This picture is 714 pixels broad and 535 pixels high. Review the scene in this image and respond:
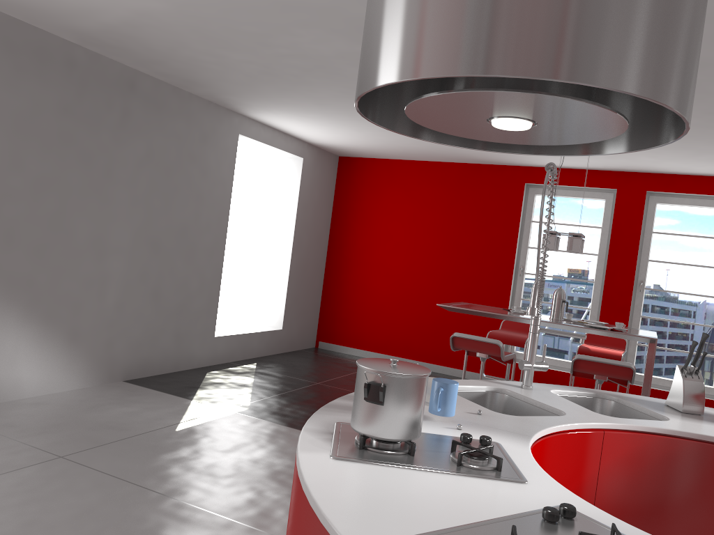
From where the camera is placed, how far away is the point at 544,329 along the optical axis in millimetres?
2537

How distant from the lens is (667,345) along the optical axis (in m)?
6.67

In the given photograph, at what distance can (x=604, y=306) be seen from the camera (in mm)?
6840

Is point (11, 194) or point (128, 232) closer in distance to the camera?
point (11, 194)

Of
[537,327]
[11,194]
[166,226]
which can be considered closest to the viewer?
[537,327]

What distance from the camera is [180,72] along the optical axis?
195 inches

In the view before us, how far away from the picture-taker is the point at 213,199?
20.0ft

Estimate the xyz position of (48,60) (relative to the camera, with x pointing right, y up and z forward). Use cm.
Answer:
(-215, 145, 431)

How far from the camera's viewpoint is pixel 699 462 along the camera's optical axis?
213 centimetres

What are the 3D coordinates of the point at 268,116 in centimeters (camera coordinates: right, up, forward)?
(-90, 153, 626)

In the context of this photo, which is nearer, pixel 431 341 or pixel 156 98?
pixel 156 98

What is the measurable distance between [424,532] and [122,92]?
15.4ft

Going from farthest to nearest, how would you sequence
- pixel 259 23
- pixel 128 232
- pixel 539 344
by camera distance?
pixel 539 344 > pixel 128 232 > pixel 259 23

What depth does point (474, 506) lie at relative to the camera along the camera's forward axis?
1.23 metres

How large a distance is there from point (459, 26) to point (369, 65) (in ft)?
0.70

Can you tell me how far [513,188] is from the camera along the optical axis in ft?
24.0

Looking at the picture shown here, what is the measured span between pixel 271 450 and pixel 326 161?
476 cm

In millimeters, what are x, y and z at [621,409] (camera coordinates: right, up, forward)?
(1107, -593, 2586)

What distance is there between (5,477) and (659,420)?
3.07m

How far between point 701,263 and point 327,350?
4546mm

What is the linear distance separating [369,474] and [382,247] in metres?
6.71

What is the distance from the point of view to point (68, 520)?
2.77 m

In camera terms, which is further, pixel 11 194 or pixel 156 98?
pixel 156 98
